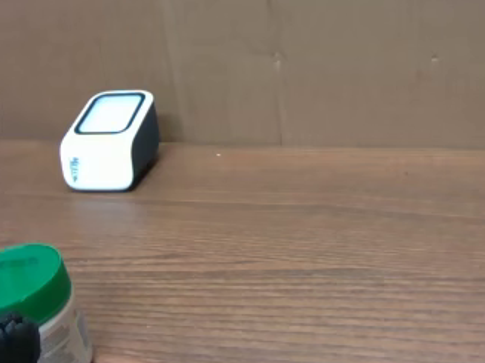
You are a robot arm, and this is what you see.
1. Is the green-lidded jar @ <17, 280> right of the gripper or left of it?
left
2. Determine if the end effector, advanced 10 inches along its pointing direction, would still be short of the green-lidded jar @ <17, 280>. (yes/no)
no
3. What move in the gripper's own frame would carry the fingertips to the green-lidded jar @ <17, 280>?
6.4 inches left, 4.5 inches down, 6.2 inches forward
